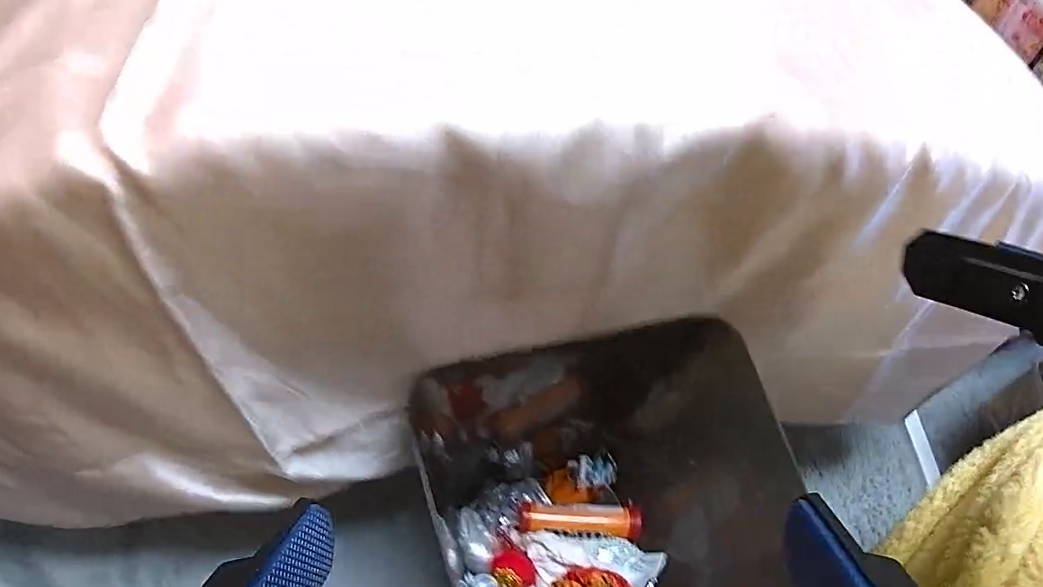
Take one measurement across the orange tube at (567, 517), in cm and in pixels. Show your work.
True span ≈ 10.3 cm
Edge pixels: (518, 514), (641, 522)
Span in the image = √((641 − 518)² + (522 − 514)²) = 123 px
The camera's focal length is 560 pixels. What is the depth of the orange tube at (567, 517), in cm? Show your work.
Distance = focal length × true span ÷ span in the image = 560 × 10.3 ÷ 123 = 46.9 cm
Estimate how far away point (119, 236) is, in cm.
12.8
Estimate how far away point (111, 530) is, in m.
0.368
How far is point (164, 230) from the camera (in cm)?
13.4
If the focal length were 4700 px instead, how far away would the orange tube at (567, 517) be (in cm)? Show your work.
Distance = focal length × true span ÷ span in the image = 4700 × 10.3 ÷ 123 = 393.6 cm
